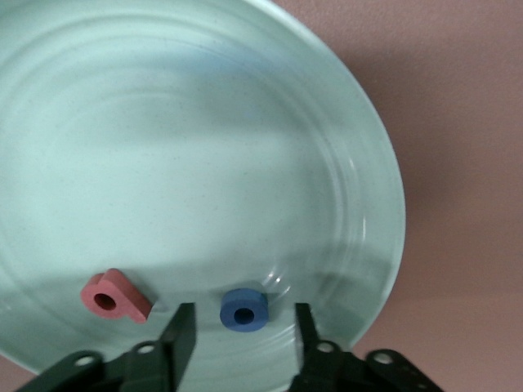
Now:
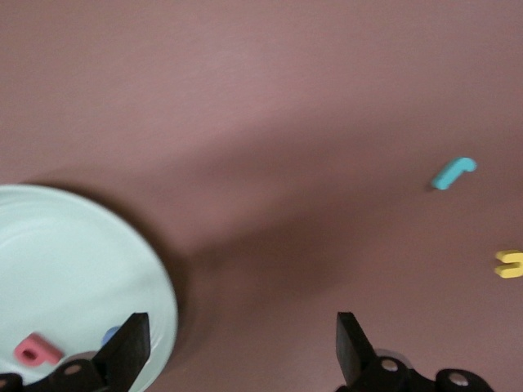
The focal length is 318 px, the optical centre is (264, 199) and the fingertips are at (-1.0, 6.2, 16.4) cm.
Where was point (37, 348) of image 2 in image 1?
[114, 295]
